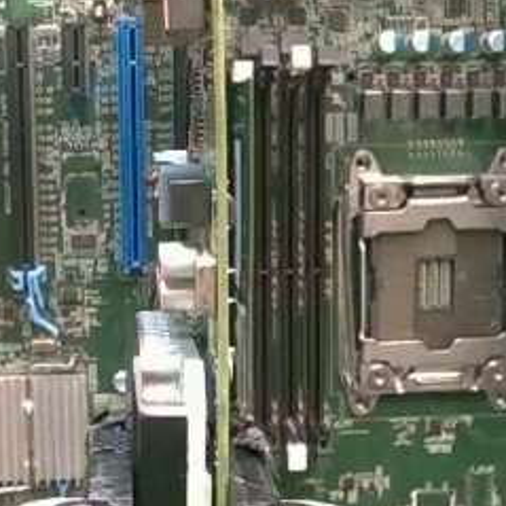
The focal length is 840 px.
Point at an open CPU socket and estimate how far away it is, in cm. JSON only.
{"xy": [435, 284], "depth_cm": 32.2}
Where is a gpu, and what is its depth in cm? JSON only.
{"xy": [176, 422], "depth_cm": 12.4}
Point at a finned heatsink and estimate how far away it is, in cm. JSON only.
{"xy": [26, 426], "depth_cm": 31.9}
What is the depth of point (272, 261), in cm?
31.8
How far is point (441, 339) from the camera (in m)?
0.32
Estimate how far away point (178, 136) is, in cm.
31.4
